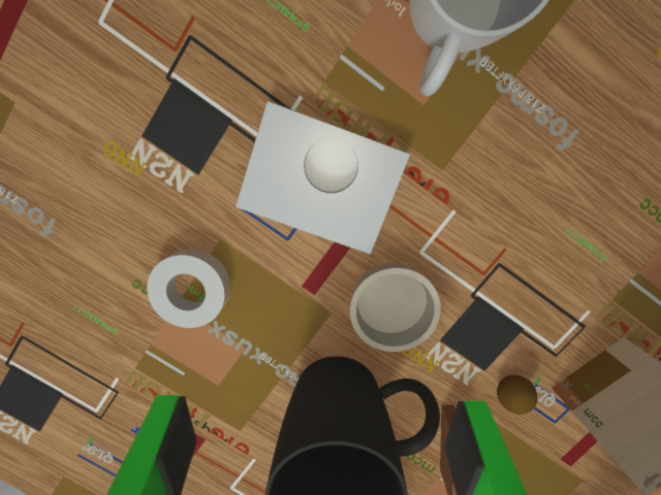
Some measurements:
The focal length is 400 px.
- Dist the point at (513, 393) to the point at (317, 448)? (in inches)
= 6.8
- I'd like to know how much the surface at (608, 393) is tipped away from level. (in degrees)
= 90
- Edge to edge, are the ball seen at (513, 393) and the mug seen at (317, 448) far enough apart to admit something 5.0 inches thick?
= No
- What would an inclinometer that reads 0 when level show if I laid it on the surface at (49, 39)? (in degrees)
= 0
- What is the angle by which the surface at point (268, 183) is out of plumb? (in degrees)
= 90
